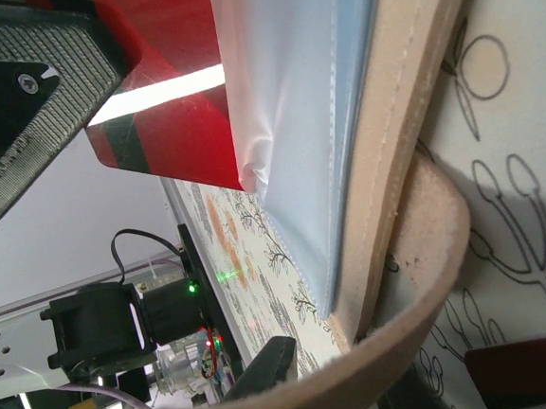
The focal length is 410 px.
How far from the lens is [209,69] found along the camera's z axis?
10.2cm

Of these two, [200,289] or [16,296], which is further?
[16,296]

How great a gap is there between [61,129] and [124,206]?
2.136ft

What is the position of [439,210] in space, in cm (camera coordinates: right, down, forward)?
(2.3, 0.1, 5.4)

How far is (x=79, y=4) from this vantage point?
0.333 ft

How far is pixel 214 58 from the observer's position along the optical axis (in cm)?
10.0

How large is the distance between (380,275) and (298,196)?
0.085 feet

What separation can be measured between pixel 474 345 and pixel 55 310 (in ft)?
1.412

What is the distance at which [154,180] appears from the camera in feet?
2.394

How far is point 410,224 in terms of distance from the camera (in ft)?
0.201

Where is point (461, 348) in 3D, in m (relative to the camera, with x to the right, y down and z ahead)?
(0.030, 0.023, 0.061)

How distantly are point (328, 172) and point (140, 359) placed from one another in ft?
1.336

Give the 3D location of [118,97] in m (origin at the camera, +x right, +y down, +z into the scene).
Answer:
(-0.041, -0.029, 0.116)

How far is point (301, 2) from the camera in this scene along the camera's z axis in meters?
0.064

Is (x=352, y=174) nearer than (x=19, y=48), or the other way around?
(x=352, y=174)

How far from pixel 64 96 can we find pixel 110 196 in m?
0.641

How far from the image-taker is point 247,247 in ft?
0.668

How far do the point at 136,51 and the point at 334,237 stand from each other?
0.069 m

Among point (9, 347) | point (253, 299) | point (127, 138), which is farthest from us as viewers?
point (9, 347)

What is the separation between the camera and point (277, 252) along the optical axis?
0.153m

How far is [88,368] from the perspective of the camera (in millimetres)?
399

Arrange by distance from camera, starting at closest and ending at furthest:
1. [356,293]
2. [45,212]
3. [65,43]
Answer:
[356,293]
[65,43]
[45,212]

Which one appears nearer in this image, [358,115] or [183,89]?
[358,115]
